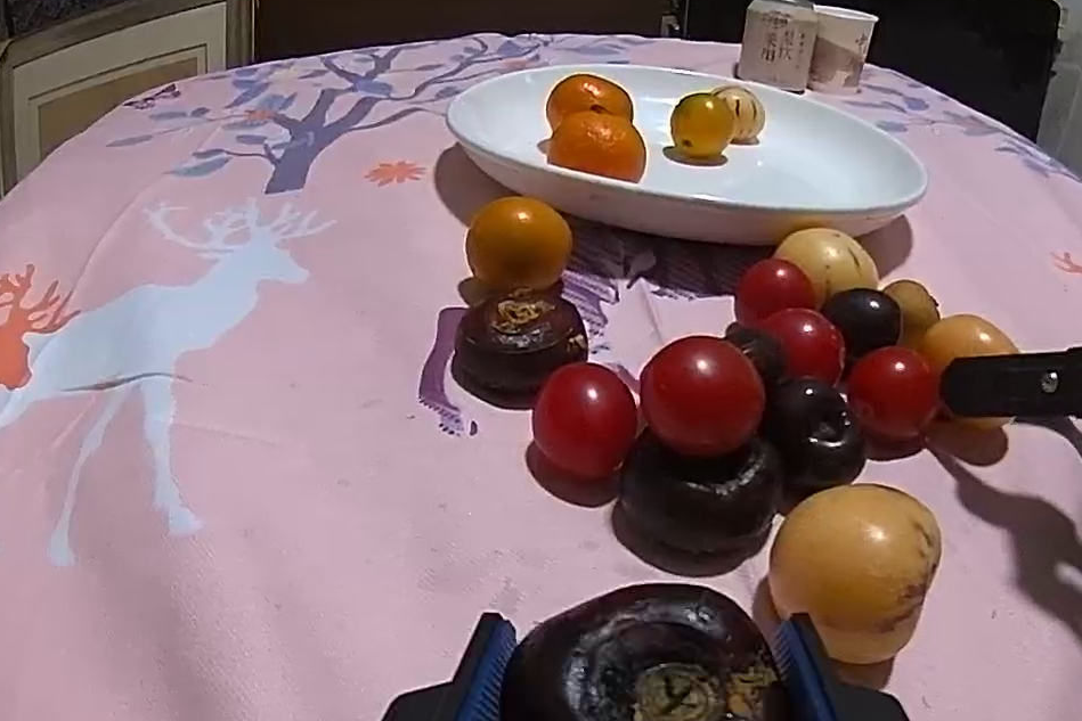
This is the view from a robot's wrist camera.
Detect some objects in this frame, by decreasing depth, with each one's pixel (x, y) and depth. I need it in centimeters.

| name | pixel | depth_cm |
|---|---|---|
| paper cup | [844, 37] | 55.3 |
| white oval plate | [812, 162] | 39.9 |
| yellow round fruit | [748, 112] | 39.3 |
| yellow round fruit | [702, 123] | 35.3 |
| small orange fruit | [575, 93] | 33.4 |
| small orange fruit | [595, 142] | 28.5 |
| yellow round fruit | [834, 262] | 24.9 |
| red cherry tomato | [766, 287] | 23.7 |
| red cherry tomato | [812, 346] | 21.5 |
| red cherry tomato | [892, 393] | 20.6 |
| red cherry tomato | [585, 418] | 17.8 |
| red cherry tomato | [702, 396] | 15.8 |
| yellow round fruit | [861, 560] | 13.7 |

